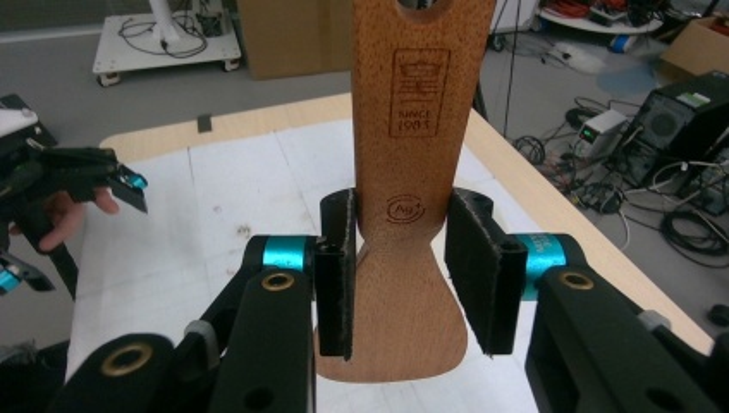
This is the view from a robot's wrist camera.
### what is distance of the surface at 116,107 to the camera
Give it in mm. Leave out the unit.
1643

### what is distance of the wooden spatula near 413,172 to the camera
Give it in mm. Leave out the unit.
95

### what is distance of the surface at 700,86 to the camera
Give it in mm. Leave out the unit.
1326

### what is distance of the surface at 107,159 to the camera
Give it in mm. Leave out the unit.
347

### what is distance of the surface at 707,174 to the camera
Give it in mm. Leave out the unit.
1321

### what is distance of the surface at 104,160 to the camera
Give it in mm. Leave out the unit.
342

